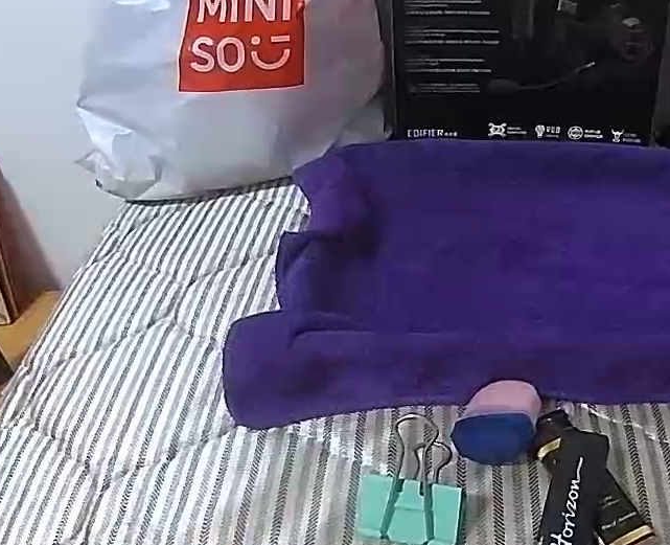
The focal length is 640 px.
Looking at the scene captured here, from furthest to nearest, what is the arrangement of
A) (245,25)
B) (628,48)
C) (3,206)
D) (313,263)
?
1. (3,206)
2. (628,48)
3. (245,25)
4. (313,263)

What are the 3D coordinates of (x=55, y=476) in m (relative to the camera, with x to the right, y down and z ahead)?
(-0.150, 0.097, 0.301)

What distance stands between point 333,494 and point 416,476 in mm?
37

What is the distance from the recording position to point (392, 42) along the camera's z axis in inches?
18.73

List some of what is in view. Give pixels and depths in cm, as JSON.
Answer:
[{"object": "green binder clip", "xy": [413, 505], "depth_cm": 24.1}, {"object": "black Horizon tube", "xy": [564, 531], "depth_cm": 21.6}, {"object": "black box", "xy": [531, 6], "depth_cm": 43.2}, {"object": "MINISO bag", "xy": [233, 1], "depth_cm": 39.5}, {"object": "purple towel", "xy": [573, 273], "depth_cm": 35.8}]

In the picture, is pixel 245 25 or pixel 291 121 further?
pixel 291 121

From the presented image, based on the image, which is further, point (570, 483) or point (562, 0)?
point (562, 0)

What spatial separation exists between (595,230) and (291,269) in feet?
0.646

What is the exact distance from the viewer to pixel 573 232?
39.2 centimetres

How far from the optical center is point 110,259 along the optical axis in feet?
1.487

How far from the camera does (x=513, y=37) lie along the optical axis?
1.472 feet

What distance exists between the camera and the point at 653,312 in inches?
12.69

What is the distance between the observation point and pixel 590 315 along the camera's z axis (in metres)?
0.328

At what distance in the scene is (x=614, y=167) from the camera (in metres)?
0.419

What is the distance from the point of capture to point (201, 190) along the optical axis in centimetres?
49.5

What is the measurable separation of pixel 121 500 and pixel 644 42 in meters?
0.461

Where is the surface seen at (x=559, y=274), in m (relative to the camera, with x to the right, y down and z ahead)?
(0.130, -0.001, 0.359)

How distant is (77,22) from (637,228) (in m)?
0.556
